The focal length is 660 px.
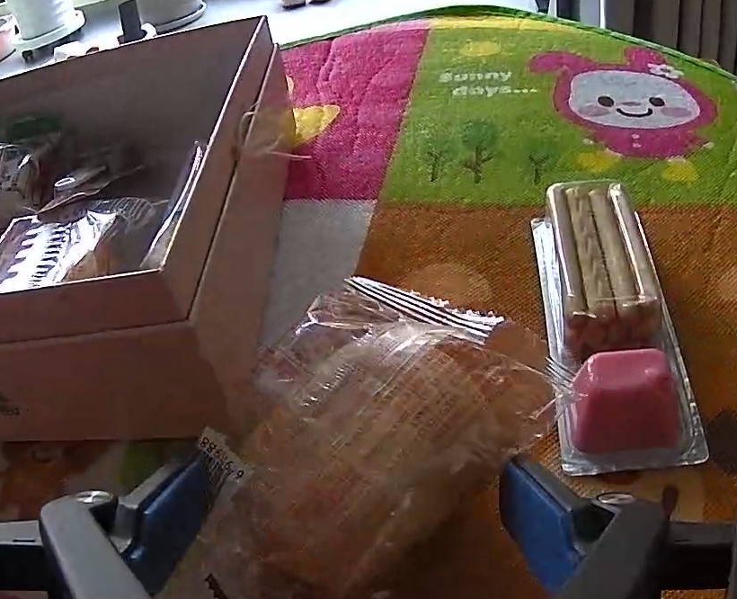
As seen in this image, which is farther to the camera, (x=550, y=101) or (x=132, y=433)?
(x=550, y=101)

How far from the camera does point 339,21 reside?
201.7 centimetres

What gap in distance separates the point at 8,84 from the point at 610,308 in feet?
1.072

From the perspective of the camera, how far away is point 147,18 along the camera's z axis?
224.6 centimetres

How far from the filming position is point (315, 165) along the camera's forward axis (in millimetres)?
323

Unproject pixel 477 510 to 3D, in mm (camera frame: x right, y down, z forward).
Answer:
(31, 59, 179)

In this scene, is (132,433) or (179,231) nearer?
(179,231)

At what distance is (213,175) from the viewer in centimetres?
21.0

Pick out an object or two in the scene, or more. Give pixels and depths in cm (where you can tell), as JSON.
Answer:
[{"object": "bagged bread", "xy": [388, 419]}, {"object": "biscuit-stick tray", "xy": [608, 320], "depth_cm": 19.9}, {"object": "box", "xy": [47, 329], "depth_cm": 18.0}]

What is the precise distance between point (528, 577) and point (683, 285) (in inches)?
4.91

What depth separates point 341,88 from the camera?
0.385 m

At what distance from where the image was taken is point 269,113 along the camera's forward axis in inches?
11.22

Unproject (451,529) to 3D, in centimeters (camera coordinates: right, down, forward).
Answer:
(2.3, 6.3, 17.6)

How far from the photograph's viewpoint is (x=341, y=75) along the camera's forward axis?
15.69 inches

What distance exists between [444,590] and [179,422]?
9.8cm

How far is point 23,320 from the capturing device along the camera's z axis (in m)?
0.178

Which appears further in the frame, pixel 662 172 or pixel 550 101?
pixel 550 101

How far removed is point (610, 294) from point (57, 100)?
0.298 meters
